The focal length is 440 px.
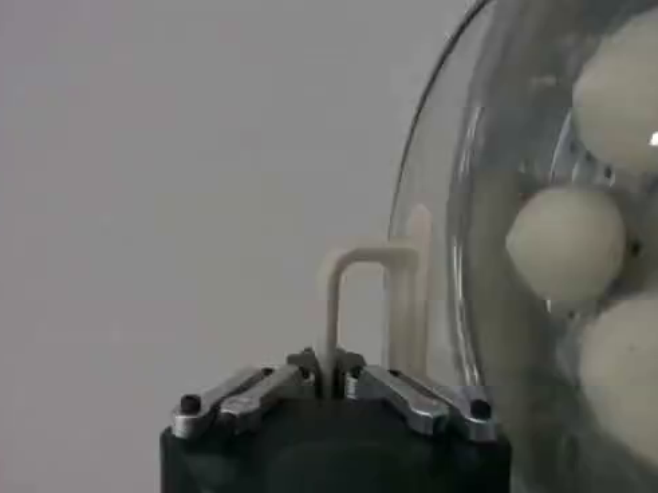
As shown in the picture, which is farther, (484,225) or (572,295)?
(484,225)

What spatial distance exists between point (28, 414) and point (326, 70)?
0.56m

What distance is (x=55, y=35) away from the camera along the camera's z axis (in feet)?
1.66

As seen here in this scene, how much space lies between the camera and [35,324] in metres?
0.52

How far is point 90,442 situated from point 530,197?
553 mm

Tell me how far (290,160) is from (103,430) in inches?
15.77

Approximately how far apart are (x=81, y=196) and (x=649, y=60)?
21.37 inches

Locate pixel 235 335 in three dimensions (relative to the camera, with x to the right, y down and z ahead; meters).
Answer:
(-0.113, 0.107, 0.526)

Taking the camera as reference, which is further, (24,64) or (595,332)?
(24,64)

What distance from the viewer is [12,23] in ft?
1.65

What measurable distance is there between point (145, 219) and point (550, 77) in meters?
0.43

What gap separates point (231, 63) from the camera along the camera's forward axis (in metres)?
0.51

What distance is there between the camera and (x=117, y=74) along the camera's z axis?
0.51 m

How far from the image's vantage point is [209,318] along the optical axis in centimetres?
52.4

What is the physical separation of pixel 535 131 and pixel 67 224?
508mm

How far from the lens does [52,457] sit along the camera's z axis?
0.52m

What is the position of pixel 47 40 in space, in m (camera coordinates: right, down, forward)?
(-0.337, -0.247, 0.506)

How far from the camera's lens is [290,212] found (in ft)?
1.71

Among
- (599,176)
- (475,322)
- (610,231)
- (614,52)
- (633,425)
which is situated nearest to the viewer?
(633,425)

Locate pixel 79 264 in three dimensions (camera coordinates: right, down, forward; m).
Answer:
(-0.307, 0.022, 0.524)

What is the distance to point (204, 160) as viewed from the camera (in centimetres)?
51.4

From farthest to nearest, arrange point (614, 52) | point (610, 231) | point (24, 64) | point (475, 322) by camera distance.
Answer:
point (24, 64) > point (475, 322) > point (610, 231) > point (614, 52)

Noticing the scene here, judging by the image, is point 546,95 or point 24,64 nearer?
point 546,95
